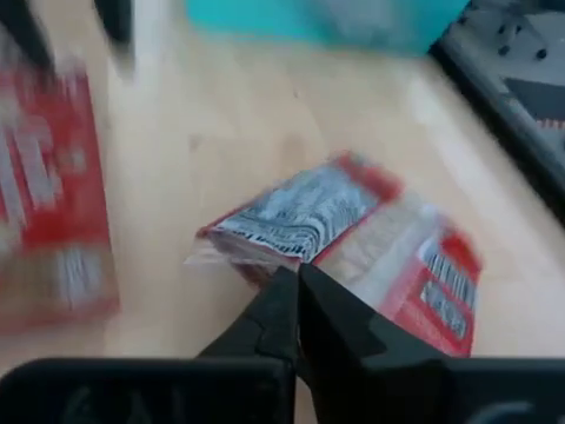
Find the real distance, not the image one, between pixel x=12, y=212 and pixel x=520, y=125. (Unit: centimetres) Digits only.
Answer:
35.4
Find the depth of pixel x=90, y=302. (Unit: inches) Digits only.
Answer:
5.8
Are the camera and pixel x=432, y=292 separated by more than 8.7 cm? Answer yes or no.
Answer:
Yes
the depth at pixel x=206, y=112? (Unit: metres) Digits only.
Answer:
0.248
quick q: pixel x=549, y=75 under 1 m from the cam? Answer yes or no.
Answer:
No
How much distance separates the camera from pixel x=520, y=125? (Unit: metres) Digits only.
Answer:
0.316
